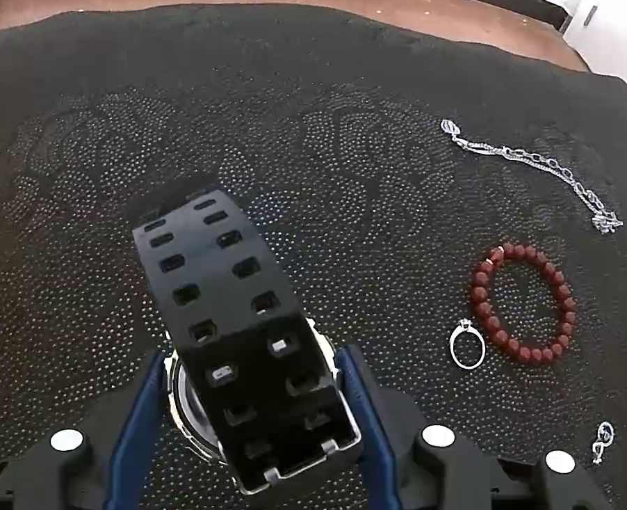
(1) Give me the direct distance from the black watch at (238, 328) to the black patterned mat at (176, 111). Answer in cm. Digits only.
Solution: 16.8
(2) Camera distance of the black watch at (238, 328) (cm)? Digits only.
Solution: 8.6
(3) distance camera the black patterned mat at (176, 111)
Answer in cm. Digits only.
Solution: 21.3
(4) Distance, the surface at (85, 108) to the surface at (339, 259) (cm)? Digits only.
Solution: 16.3
(5) Report the point-to-point distance between the surface at (346, 123) and the surface at (217, 142). Answer in cm. Digits only.
Solution: 7.3
